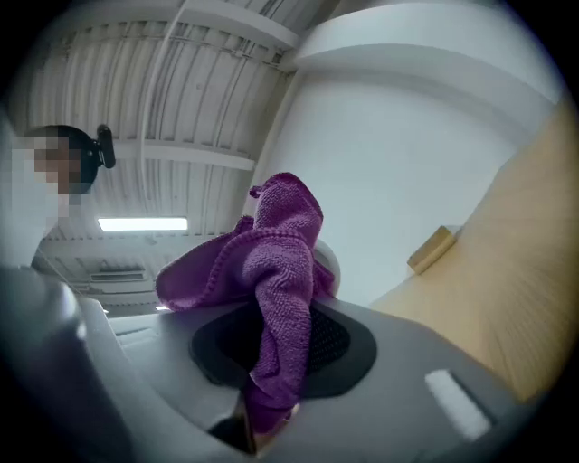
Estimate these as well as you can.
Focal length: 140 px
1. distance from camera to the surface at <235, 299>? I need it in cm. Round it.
Approximately 9 cm.
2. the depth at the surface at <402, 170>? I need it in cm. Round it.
54 cm, roughly.
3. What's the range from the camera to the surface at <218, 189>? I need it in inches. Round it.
It's 71 in away.
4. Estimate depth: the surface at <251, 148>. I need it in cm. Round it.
Looks like 158 cm.
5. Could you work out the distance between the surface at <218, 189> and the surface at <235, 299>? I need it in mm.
Roughly 2046 mm in a straight line.
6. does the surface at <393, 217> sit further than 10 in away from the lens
yep
